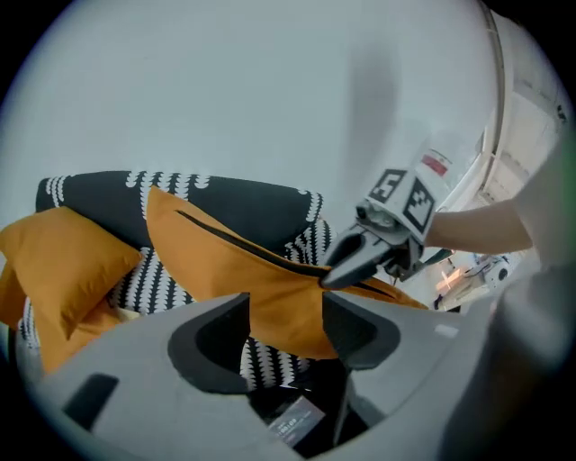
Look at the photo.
distance the surface at <196, 196> and the surface at <312, 196>
[A] 0.835 metres
[B] 0.465 metres
[C] 1.500 metres
[D] 0.259 metres
B
Give me the depth of the surface at <312, 196>.
[A] 0.597 metres
[B] 0.385 metres
[C] 0.925 metres
[D] 1.435 metres
A
Estimate depth: the surface at <393, 124>.
[A] 0.858 metres
[B] 0.429 metres
B
What's the z-distance of the surface at <341, 136> from the camera?
[A] 2.997 metres
[B] 0.845 metres
[C] 0.448 metres
[D] 1.591 metres
C
Tell me the distance between the camera and the surface at <364, 236>.
[A] 0.085 metres
[B] 0.181 metres
[C] 0.819 metres
[D] 0.385 metres
B
Report the depth value at the surface at <196, 196>.
[A] 0.407 metres
[B] 0.193 metres
A
What's the 3D distance the surface at <393, 124> to the surface at <341, 136>?
[A] 0.293 metres
[B] 0.164 metres
A
quick q: the surface at <346, 235> under 0.09 metres from the cam?
[A] Yes
[B] No
B
